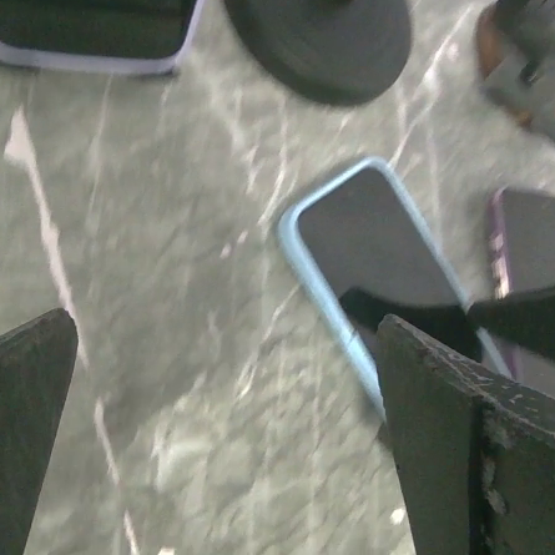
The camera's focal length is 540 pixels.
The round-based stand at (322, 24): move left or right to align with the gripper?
left
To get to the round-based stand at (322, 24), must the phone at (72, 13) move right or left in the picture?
right
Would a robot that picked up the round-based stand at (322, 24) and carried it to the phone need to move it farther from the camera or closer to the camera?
closer
